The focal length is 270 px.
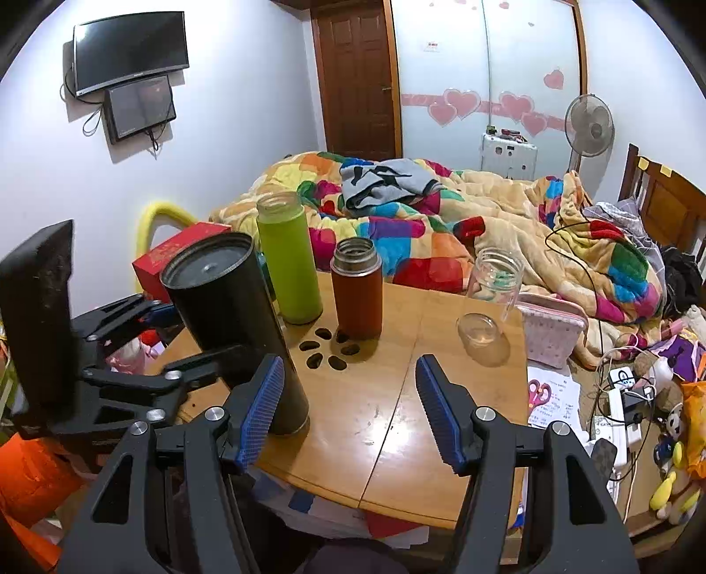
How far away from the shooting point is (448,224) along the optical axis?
0.711m

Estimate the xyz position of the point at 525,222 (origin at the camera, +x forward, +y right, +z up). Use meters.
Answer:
(0.676, 0.541, 0.212)

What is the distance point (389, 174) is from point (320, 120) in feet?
7.435

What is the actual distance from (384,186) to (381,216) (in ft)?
0.457

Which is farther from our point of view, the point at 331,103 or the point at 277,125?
the point at 331,103

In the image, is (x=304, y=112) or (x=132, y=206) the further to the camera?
(x=304, y=112)

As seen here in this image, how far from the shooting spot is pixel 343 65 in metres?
2.039

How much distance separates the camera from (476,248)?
2.066 ft

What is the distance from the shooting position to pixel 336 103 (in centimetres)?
235.4

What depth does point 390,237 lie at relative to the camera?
631 mm

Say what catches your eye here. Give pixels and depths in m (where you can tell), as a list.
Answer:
- orange-brown flask [358,287]: 0.305 m
- glass lid [479,329]
- green bottle [289,261]: 0.329 m
- clear jar [494,283]

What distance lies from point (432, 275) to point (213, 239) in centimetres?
50.4

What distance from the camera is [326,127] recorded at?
2576 mm

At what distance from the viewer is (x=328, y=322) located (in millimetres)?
394

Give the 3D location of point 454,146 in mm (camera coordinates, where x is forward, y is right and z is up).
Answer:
(1803, 848, 1148)

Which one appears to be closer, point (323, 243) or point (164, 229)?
point (323, 243)

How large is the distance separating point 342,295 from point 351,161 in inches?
39.46

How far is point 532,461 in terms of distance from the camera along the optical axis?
55 mm
